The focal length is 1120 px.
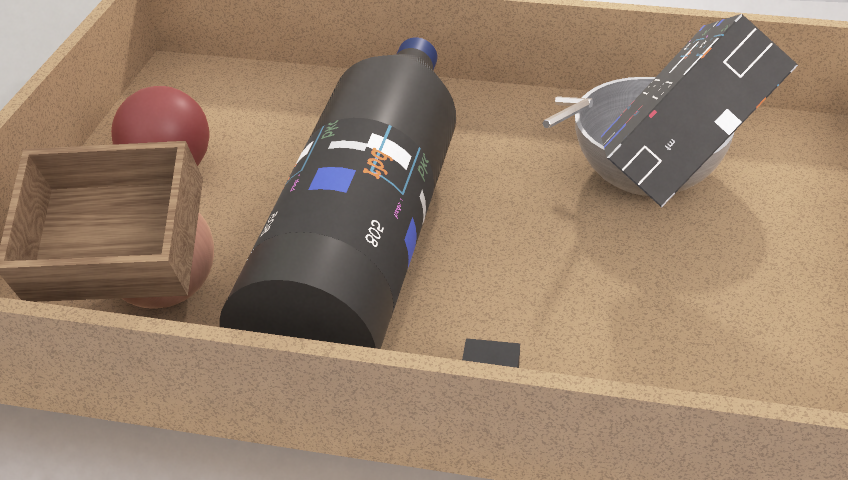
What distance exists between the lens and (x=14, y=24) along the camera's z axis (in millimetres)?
989

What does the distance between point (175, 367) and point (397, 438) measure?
0.400ft

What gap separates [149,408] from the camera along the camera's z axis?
61.4cm

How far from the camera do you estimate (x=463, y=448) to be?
581mm

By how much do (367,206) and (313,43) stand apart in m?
0.310

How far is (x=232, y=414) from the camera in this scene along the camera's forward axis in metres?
0.602

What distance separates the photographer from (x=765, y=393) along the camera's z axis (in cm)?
63.1

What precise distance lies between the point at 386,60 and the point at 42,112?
0.241 metres

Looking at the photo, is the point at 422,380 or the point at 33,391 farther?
the point at 33,391

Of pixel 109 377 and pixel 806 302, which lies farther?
pixel 806 302

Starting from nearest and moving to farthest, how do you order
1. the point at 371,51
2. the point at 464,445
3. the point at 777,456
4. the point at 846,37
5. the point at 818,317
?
the point at 777,456 → the point at 464,445 → the point at 818,317 → the point at 846,37 → the point at 371,51

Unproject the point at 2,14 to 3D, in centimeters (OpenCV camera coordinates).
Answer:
(-37.7, -20.1, 100.4)

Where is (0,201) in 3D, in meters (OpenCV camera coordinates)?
(-0.277, -0.025, 0.734)

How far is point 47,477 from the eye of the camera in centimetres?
59.8

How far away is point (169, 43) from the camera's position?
0.936m

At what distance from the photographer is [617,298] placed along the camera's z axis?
0.694 meters

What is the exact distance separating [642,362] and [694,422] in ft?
0.389
